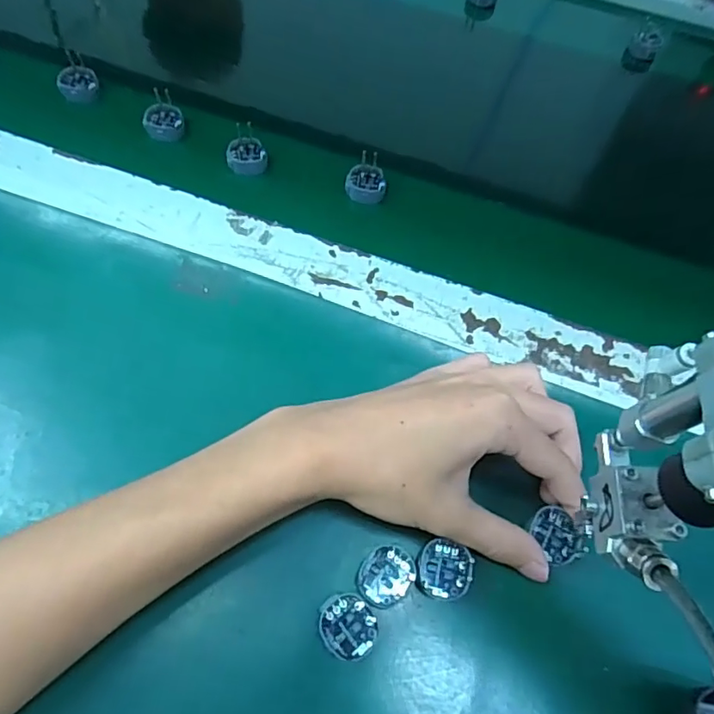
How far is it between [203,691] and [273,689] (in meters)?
0.03

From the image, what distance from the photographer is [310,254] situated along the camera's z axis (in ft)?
1.15

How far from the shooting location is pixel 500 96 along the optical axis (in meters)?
1.11

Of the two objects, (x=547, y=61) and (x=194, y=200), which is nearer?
(x=194, y=200)

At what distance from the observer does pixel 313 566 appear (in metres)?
0.26

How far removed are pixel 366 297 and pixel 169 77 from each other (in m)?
1.11

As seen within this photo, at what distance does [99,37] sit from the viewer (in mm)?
1126

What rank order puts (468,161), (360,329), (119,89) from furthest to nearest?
(468,161)
(119,89)
(360,329)

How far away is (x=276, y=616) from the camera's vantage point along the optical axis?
0.821 ft

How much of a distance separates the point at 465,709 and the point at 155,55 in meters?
1.31

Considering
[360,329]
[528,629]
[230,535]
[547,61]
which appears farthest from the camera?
[547,61]

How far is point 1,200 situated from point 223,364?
20.2cm

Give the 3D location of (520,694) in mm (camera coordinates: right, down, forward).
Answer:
(75, 155, 243)

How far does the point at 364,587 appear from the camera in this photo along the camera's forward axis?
253 mm

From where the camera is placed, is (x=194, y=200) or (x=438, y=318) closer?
(x=438, y=318)

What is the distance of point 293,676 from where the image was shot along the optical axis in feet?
0.80

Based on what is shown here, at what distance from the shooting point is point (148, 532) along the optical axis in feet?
0.70

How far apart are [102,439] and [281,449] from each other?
0.12 metres

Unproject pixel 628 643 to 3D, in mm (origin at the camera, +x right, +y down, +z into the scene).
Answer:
(127, 134, 247)

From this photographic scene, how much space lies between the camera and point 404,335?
12.83 inches

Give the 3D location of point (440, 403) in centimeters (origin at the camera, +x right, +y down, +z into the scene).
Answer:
(3.9, 2.1, 24.4)

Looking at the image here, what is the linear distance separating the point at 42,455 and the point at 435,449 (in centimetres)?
20.5

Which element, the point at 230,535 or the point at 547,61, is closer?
the point at 230,535
